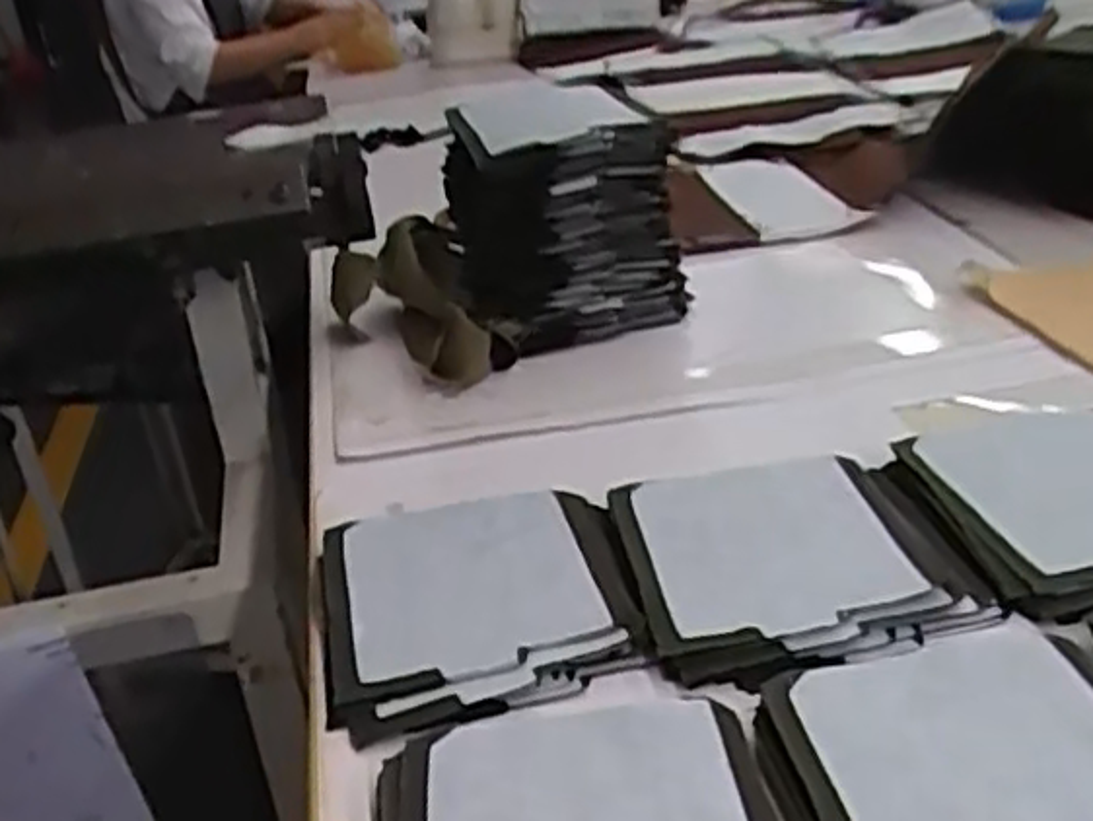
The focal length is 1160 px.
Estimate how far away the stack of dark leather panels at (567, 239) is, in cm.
75.4
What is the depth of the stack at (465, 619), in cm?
52.1
